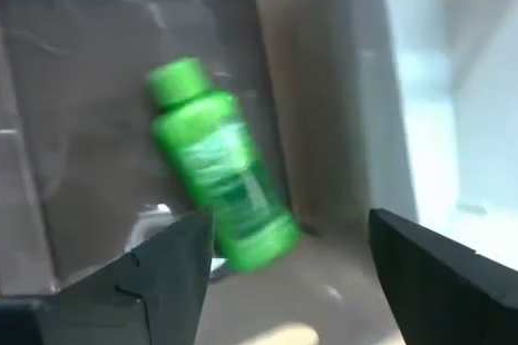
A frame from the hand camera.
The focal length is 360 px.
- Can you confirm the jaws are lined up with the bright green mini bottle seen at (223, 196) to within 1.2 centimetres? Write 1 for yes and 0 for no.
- 0
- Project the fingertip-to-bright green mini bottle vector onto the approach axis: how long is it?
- 4.5 centimetres
